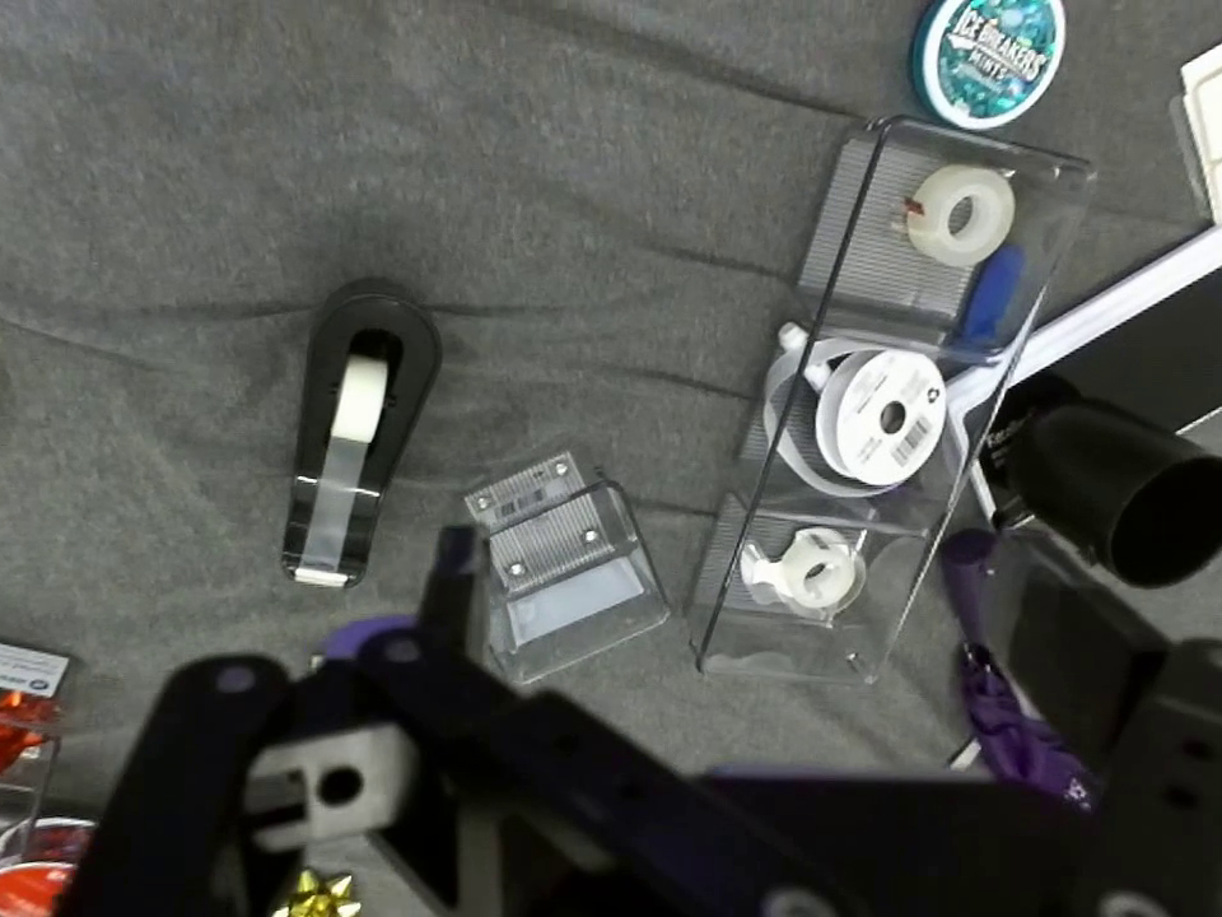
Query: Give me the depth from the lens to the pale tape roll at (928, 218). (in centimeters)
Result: Looks like 53.5 cm.
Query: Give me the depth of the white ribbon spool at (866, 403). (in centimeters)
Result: Looks like 56.0 cm.
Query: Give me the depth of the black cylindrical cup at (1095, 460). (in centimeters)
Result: Looks like 52.8 cm.
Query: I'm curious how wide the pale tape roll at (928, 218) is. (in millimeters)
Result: The pale tape roll at (928, 218): about 61 mm.
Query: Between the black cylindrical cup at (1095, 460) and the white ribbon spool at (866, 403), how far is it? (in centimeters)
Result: It comes to 12.8 cm.
